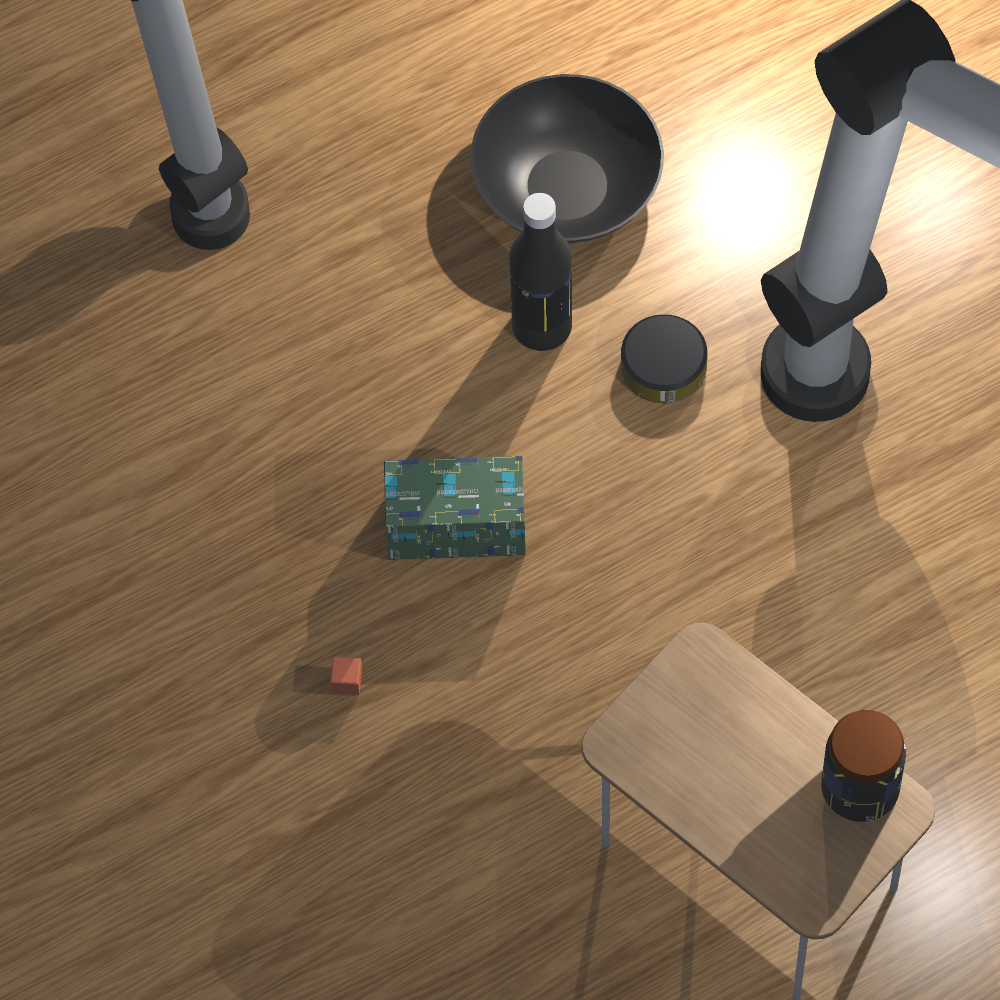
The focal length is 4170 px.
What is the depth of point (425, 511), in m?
3.967
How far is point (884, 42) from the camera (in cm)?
349.5
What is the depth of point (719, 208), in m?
4.196
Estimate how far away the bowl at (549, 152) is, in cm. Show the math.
Real size ≈ 19.3 cm
Opposite edges: (473, 136), (660, 176)
Apparent size = √((660 - 473)² + (176 - 136)²) = 191 px
Distance from the camera = focal length · real size / apparent size = 4170 · 19.3 / 191 = 421.4 cm
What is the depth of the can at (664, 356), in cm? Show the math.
Real size ≈ 8.9 cm
Opposite edges: (664, 314), (664, 402)
Apparent size = 402 - 314 = 88 px
Distance from the camera = focal length · real size / apparent size = 4170 · 8.9 / 88 = 421.7 cm
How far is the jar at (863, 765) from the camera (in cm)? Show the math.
Real size ≈ 6.8 cm
Opposite edges: (824, 759), (902, 772)
Apparent size = √((902 - 824)² + (772 - 759)²) = 79 px
Distance from the camera = focal length · real size / apparent size = 4170 · 6.8 / 79 = 358.9 cm
